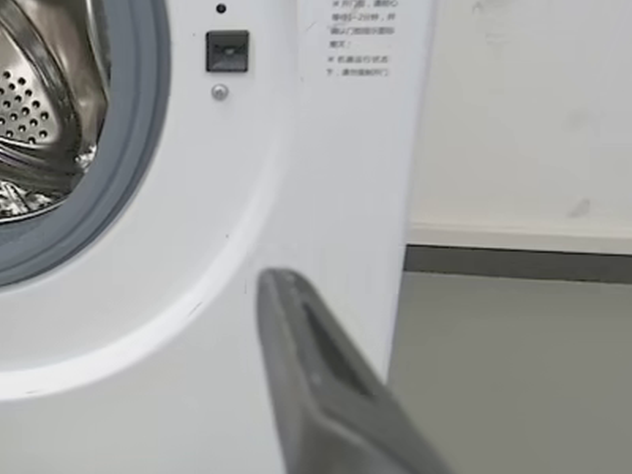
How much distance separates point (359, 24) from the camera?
0.40 m

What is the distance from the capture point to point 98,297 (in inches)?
19.50

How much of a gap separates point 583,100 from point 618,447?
40.3 centimetres

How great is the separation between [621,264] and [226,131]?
83.4cm

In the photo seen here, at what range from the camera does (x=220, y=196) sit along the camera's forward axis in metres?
0.46

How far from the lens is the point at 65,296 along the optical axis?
0.50 meters

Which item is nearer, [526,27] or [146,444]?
[146,444]

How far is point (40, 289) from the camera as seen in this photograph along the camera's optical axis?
49.5 centimetres

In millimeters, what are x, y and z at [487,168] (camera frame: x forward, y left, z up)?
(1088, -204, 87)

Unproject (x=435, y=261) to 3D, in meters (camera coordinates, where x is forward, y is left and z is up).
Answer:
(1.138, -0.150, -0.033)

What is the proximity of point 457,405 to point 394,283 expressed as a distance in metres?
0.50

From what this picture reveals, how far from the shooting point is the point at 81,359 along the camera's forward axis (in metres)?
0.52

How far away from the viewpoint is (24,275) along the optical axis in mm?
489

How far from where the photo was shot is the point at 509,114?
1.05 m

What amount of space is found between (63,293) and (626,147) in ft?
2.60

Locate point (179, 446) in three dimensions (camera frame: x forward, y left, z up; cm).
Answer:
(53.5, 9.2, -14.4)

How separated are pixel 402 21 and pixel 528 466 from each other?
1.934 feet

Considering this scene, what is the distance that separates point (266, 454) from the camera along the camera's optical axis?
0.54 metres

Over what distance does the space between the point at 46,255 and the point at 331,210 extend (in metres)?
0.18
